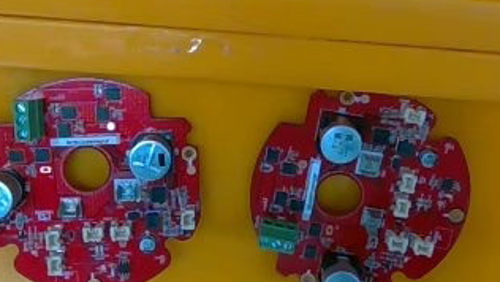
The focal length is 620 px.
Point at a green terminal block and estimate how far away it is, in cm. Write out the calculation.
Pixel: (279, 238)
Edge pixels: (260, 233), (297, 240)
Span in pixels = √((297 − 260)² + (240 − 233)²) = 38 px
Actual span ≈ 1.6 cm
Depth = focal length × actual span ÷ span in pixels = 620 × 1.6 ÷ 38 = 26.1 cm
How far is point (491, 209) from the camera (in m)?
0.277
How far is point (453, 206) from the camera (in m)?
0.261
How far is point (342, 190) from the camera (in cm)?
26.7
